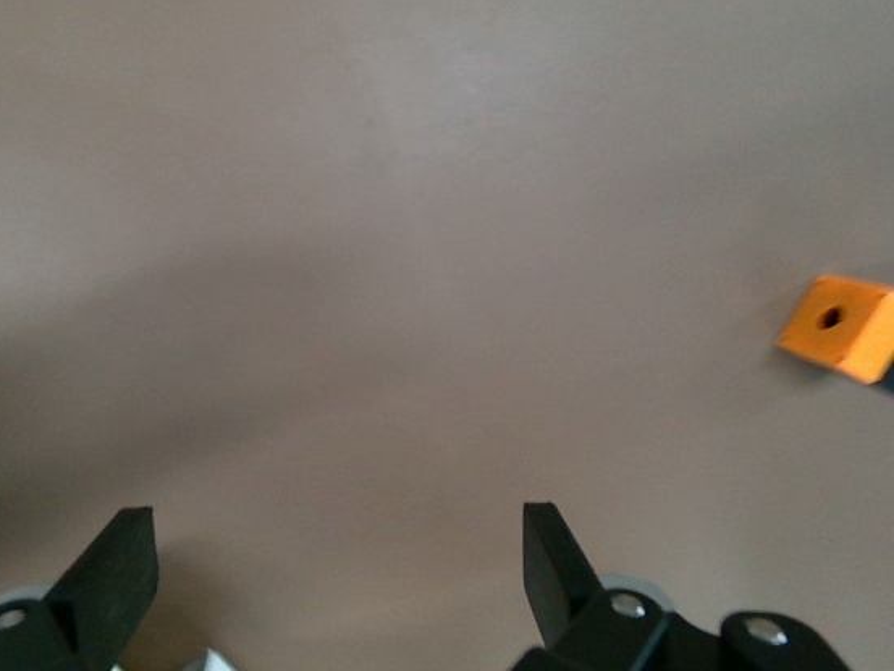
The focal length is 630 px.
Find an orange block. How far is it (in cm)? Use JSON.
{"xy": [838, 327], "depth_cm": 50.8}
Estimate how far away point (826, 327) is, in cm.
52.8
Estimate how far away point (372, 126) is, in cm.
50.6
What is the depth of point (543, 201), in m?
0.527
